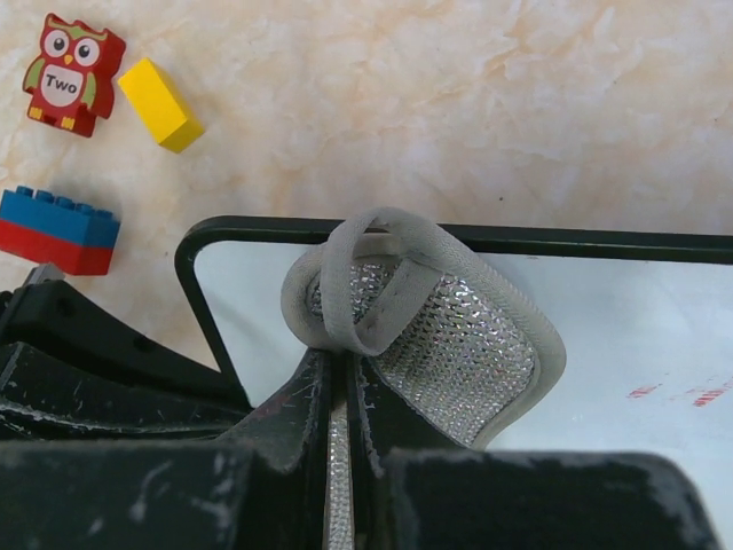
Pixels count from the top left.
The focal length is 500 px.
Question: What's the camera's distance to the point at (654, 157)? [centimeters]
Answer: 28.2

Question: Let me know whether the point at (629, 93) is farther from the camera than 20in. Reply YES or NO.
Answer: NO.

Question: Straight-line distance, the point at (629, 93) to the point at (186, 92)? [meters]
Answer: 0.271

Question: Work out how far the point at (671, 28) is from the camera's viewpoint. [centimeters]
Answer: 28.1

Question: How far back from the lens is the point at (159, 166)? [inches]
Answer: 12.7

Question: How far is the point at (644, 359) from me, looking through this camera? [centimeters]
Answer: 15.2

